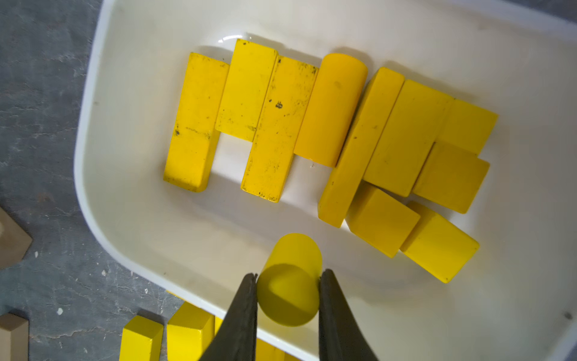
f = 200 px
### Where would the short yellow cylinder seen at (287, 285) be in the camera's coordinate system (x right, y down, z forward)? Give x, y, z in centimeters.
(0.2, 4.2, 8.3)

